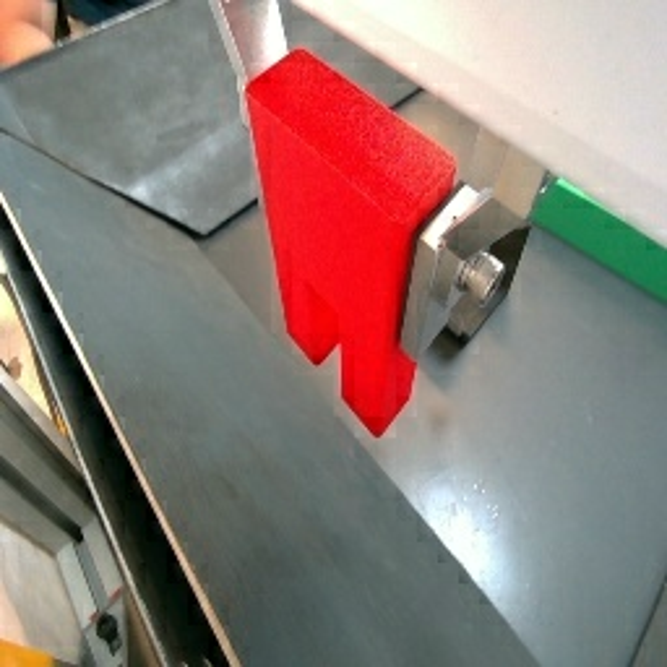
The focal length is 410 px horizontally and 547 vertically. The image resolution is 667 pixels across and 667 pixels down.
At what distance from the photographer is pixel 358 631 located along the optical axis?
0.678ft

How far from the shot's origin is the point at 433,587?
0.270m

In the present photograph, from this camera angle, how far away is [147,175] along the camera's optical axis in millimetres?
478

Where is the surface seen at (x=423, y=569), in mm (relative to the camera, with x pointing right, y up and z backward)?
(67, -122, -277)

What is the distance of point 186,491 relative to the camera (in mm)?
210

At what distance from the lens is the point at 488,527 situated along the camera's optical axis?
1.089 ft

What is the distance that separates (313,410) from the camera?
1.161 ft

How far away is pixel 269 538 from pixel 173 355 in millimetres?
129

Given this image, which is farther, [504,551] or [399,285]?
[504,551]

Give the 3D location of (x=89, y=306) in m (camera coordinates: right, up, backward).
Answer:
(-0.162, 0.014, -0.276)

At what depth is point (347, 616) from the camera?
0.210m

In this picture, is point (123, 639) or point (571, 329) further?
point (571, 329)

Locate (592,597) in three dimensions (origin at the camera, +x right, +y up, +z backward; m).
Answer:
(0.202, -0.150, -0.305)

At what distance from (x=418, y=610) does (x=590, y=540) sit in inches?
6.94

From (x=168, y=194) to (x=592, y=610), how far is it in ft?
1.691

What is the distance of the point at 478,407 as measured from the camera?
385 mm

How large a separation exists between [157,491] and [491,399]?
0.306 metres

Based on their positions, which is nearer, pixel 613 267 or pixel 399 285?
pixel 399 285

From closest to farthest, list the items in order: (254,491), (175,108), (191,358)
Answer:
(254,491)
(191,358)
(175,108)

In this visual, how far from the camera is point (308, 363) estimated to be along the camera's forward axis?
0.415 meters

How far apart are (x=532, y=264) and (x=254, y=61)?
0.430 m

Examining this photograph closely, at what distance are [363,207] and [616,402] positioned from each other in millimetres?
389

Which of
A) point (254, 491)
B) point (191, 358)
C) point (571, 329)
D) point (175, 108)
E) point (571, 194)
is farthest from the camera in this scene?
point (175, 108)
